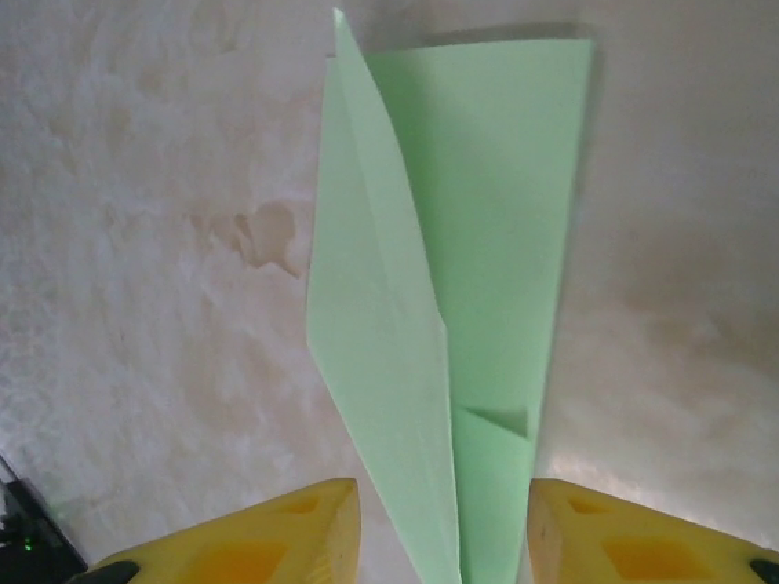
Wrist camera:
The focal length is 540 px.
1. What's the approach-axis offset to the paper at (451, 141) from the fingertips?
roughly 89 millimeters
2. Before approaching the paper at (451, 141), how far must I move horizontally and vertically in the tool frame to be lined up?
3 millimeters right, then 47 millimeters up
